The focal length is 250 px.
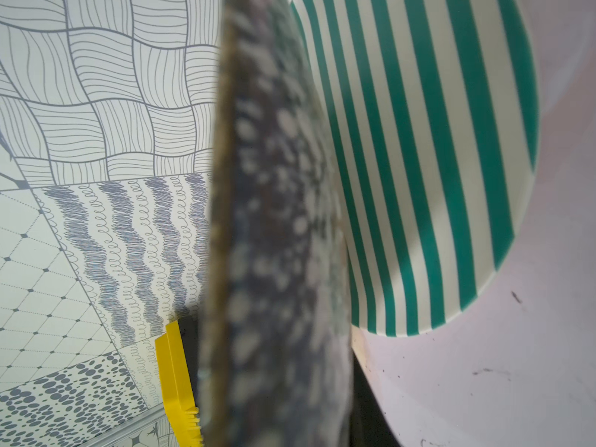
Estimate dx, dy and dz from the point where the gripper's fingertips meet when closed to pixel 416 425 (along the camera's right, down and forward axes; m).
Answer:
(0.080, 0.090, 0.085)

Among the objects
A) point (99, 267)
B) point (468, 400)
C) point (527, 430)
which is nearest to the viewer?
point (527, 430)

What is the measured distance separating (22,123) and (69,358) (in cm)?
46.6

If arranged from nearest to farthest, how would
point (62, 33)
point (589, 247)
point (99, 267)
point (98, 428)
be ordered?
point (589, 247) → point (62, 33) → point (99, 267) → point (98, 428)

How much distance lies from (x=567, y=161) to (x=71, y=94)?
0.475 m

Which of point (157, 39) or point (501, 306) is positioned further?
point (157, 39)

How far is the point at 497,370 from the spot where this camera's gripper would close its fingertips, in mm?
102

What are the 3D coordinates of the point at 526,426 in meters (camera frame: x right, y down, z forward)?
(0.112, 0.093, 0.116)

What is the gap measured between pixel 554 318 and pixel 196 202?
0.502 meters

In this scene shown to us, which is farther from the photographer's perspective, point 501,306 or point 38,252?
point 38,252

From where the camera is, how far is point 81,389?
2.092 feet

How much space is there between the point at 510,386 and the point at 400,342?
2.72 inches

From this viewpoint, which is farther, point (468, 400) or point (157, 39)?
point (157, 39)

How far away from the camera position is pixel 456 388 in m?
0.146

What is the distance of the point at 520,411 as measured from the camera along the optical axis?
11.7 cm

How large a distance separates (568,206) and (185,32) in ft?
1.411

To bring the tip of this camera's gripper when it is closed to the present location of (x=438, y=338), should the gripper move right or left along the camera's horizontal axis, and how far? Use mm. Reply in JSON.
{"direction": "right", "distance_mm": 81}

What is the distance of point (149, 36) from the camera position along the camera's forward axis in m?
0.333

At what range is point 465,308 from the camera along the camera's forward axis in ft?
0.431

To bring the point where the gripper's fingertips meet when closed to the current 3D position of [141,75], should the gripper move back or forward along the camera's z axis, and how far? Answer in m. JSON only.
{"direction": "forward", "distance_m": 0.257}

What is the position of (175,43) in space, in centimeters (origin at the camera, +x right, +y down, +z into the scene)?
(-16.4, -22.7, 34.8)

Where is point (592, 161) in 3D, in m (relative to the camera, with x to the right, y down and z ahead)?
(0.105, -0.021, 0.081)

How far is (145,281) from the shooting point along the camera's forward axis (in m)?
0.535

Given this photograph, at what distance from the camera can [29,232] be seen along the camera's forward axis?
1.282 ft

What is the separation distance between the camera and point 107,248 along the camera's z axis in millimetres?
458

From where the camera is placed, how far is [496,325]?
0.120 m

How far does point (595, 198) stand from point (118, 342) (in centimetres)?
77.1
